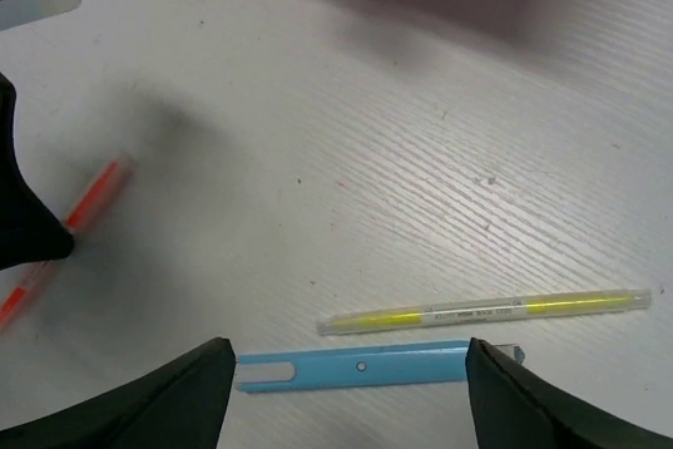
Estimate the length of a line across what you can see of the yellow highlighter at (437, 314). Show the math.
Actual size ≈ 15.3 cm
Edges: (317, 324), (650, 297)
Apparent size = √((650 - 317)² + (324 - 297)²) = 334 px
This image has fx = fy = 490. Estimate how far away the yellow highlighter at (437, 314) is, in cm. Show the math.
Distance from the camera = focal length × actual size / apparent size = 490 × 15.3 / 334 = 22.4 cm
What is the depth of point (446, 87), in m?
0.241
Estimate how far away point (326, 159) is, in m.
0.253
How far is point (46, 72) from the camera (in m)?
0.299
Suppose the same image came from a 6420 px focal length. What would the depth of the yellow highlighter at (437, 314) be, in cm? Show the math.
Distance from the camera = focal length × actual size / apparent size = 6420 × 15.3 / 334 = 294.1 cm
